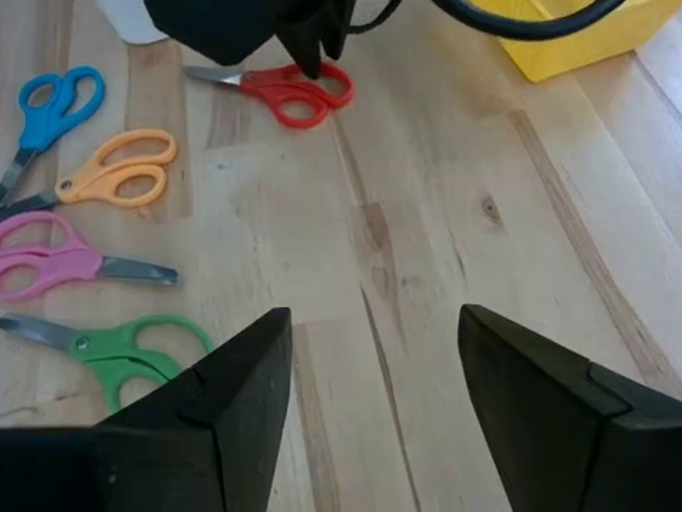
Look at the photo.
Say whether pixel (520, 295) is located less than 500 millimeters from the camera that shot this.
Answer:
yes
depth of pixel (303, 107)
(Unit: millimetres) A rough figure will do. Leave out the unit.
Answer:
314
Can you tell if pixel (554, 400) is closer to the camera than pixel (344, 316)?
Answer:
yes
